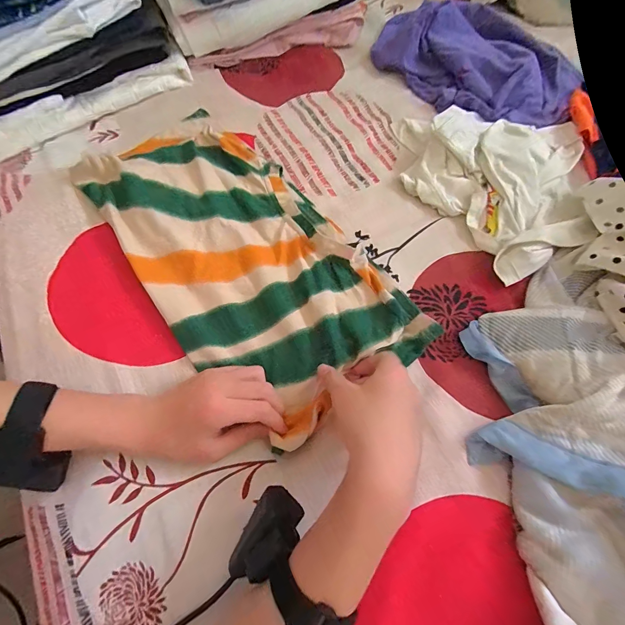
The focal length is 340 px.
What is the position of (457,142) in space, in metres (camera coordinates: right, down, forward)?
(0.208, -0.244, 0.489)

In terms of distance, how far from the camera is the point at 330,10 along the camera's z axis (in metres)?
0.61

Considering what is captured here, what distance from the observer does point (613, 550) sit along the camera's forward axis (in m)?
0.29

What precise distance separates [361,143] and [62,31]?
0.44 metres

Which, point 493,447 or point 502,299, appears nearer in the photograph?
point 493,447

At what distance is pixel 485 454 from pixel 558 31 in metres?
0.88

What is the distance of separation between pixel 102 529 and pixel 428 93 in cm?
77.1

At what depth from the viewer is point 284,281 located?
16.22 inches

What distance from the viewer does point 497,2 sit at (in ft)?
2.34

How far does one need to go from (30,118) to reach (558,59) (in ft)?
2.84

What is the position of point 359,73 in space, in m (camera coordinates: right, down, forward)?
(0.084, -0.432, 0.618)

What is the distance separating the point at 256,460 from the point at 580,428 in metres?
0.32

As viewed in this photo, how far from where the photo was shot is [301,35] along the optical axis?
62.2cm

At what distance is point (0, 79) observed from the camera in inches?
17.53

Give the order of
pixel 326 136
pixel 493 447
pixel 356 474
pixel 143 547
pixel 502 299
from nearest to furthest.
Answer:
pixel 356 474
pixel 143 547
pixel 493 447
pixel 502 299
pixel 326 136

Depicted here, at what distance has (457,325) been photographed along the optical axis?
41.4 cm

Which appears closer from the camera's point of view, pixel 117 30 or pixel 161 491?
pixel 161 491

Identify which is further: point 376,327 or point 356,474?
point 376,327

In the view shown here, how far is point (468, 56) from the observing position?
61.4 centimetres

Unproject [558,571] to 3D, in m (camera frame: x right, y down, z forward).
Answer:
(0.208, 0.219, 0.288)

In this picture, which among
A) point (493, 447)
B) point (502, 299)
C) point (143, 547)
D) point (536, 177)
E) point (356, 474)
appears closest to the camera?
point (356, 474)

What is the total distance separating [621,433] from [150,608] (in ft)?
1.48

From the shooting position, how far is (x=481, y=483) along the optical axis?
1.090 feet
